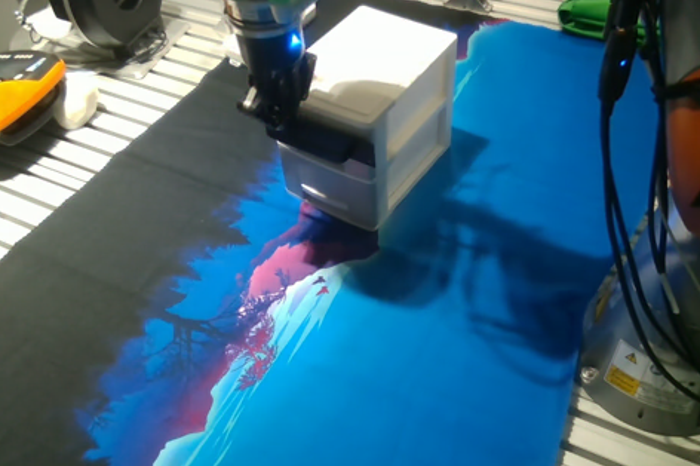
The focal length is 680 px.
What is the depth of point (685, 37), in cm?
48.6
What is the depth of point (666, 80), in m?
0.517
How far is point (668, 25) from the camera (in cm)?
50.4
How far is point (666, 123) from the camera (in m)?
0.525
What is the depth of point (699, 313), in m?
0.650
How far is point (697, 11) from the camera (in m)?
0.472
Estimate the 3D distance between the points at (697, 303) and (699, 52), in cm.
26.8
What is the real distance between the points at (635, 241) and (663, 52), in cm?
24.5
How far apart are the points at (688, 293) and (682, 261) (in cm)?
3.1
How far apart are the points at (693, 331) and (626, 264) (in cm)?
9.4
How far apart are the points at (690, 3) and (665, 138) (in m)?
0.102
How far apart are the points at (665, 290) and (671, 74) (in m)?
0.241
